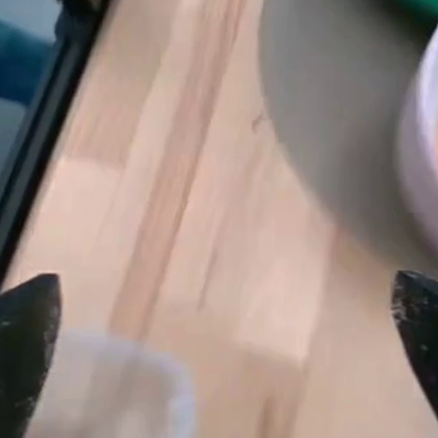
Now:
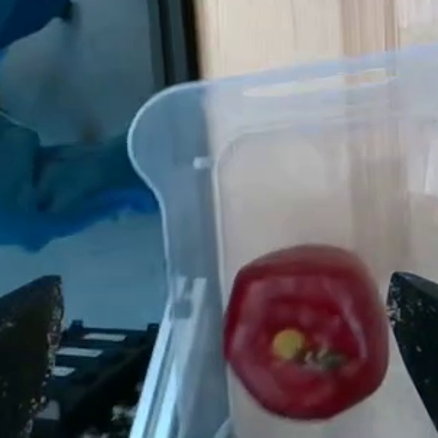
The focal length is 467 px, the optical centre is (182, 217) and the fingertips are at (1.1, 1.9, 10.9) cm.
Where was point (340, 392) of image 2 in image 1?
out of view
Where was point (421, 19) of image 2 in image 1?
[177, 293]
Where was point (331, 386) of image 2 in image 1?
out of view
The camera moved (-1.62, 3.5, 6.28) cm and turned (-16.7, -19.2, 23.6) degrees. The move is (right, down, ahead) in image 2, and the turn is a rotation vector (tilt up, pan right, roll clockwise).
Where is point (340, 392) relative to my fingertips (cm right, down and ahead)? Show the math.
Match in image 1: out of view, so can't triangulate
Depth ≈ 16.4 cm
Right of the camera = (x - centre x) × depth / focal length = (340 - 182) × 16.4 / 467 = 5.5 cm
Down from the camera = (y - centre y) × depth / focal length = (392 - 217) × 16.4 / 467 = 6.1 cm
Offset = (right, down, depth) - fingertips = (5.5, 6.1, 16.4) - (1.1, 1.9, 10.9) = (4.4, 4.2, 5.5) cm
Would closing now pinch that exact spot? no
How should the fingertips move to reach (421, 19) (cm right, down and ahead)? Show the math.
Match in image 1: (177, 293)
Lens distortion: small
With the camera's turn undone = (177, 293) rotated by (16.7, 19.2, -23.6) degrees = (340, 121)
Parallax in y = 121 - 19 = 102 px
Pixels from centre = 121 - 217 = -96 px
Depth = (focal length × move down - pixels from centre × move ahead) / parallax = (467 × 3.5 - (-96) × 6.28) / 102 = (1634.5 - (-602.88)) / 102 = 2237.38 / 102 = 21.9 cm
Right of the camera = (x - centre x) × depth / focal length = (421 - 182) × 21.9 / 467 = 11.2 cm
Down from the camera = (y - centre y) × depth / focal length = (19 - 217) × 21.9 / 467 = -9.3 cm
Offset = (right, down, depth) - fingertips = (11.2, -9.3, 21.9) - (1.1, 1.9, 10.9) = (10.1, -11.2, 11.0) cm
Would closing now pinch that exact spot? no
